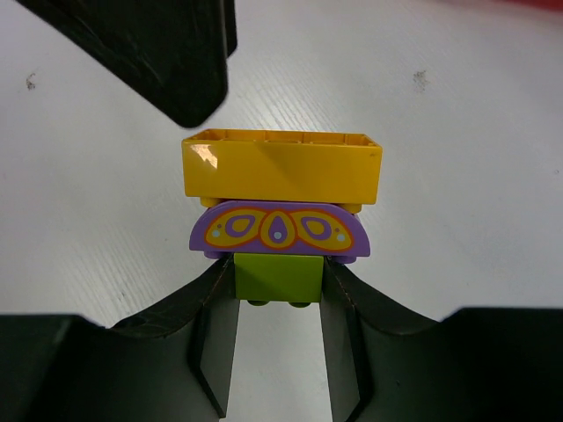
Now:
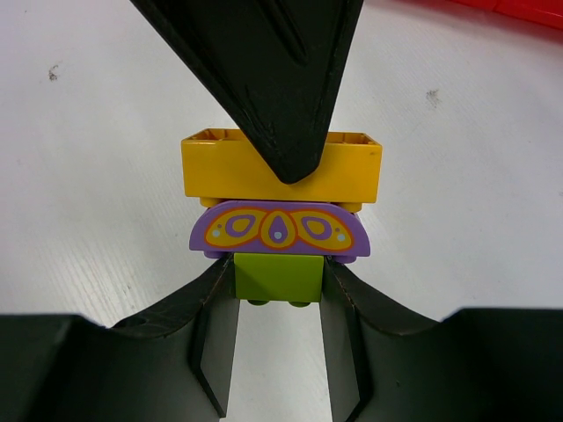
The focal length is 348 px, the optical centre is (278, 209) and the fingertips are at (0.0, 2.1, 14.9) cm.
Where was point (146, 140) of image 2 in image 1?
[131, 145]
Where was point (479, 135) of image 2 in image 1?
[471, 117]
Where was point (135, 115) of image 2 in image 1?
[117, 121]
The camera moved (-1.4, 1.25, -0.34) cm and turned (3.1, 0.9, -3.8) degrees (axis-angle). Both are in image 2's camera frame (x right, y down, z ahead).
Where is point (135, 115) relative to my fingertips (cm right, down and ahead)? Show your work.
Same point in image 1: (117, 121)
Lens distortion: small
Without the rotation = (117, 121) rotated by (-3.1, -0.9, 3.8) degrees = (118, 130)
Shift in x = 118 - 135 = -17 px
Pixels from centre = 118 - 278 = -160 px
Depth = (focal length × move right - pixels from centre × move ahead) / shift = (348 × (-1.4) - (-160) × (-0.34)) / (-17) = (-487.2 - 54.4) / (-17) = -541.6 / (-17) = 31.9 cm
Right of the camera ≈ -13.2 cm
Down from the camera ≈ -8.7 cm
From the fingertips = (right, down, depth) - fingertips = (-13.2, -8.7, 31.9) - (0.0, 2.1, 14.9) = (-13.2, -10.8, 17.0) cm
If I closed now, would that point be between the fingertips? no
